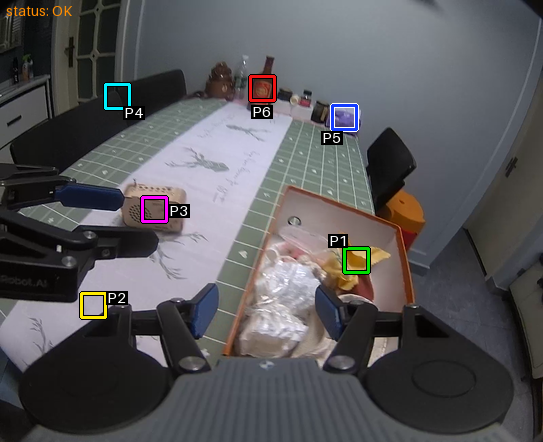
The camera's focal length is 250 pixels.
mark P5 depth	39.9 inches
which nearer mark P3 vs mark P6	Mark P3
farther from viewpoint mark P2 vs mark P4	Mark P4
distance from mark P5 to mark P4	35.9 inches
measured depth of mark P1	13.0 inches
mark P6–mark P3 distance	30.4 inches
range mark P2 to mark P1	15.2 inches
